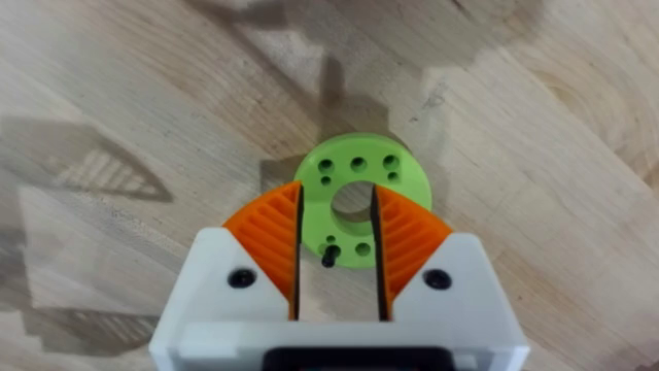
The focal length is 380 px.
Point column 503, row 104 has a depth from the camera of 9.2 inches.
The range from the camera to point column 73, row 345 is 11.6 inches.
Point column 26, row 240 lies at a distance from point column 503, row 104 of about 13.1 inches.
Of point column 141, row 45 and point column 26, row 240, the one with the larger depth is point column 26, row 240.
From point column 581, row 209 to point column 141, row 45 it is 11.9 inches.
